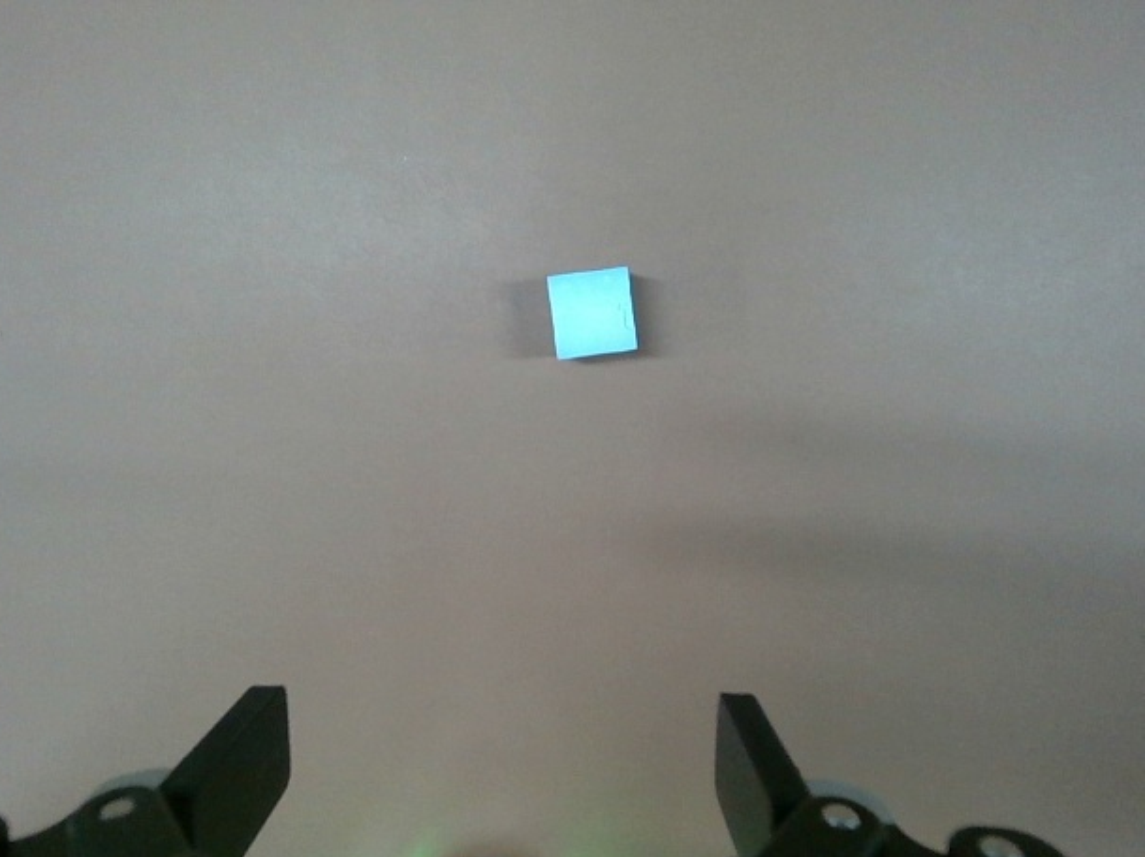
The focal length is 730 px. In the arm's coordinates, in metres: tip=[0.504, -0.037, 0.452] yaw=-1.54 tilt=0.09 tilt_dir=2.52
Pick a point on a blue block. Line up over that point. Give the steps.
Blue block: at (591, 301)
Going straight down, the gripper lands at: (567, 446)
Gap right in the picture: about 0.021 m
Gap up in the picture: about 0.114 m
Picture right, in the arm's axes = (cos(yaw), sin(yaw)) = (cos(-1.54), sin(-1.54)) = (0.031, -1.000)
Picture up, in the arm's axes = (-sin(yaw), cos(yaw)) = (1.000, 0.031)
Move = gap right * picture right + gap up * picture up = 0.021 * (0.031, -1.000) + 0.114 * (1.000, 0.031) = (0.115, -0.017) m
Goal = tip + move = (0.504, -0.037) + (0.115, -0.017) = (0.619, -0.054) m
Length of the move = sqrt(0.115^2 + (-0.017)^2) = 0.116 m
Lined up to begin with (within 0.02 m)? 0.116 >= 0.02, so no
